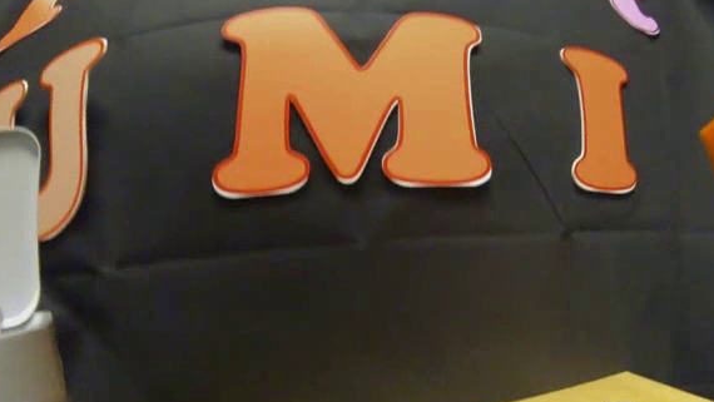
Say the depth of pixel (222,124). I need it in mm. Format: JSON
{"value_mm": 534}

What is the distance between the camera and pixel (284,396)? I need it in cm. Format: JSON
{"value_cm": 52.5}

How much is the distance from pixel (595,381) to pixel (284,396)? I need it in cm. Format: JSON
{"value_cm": 57.7}

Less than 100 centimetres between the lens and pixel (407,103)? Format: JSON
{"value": true}

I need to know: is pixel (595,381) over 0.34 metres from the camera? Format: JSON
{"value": true}

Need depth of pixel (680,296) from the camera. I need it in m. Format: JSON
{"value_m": 0.629}

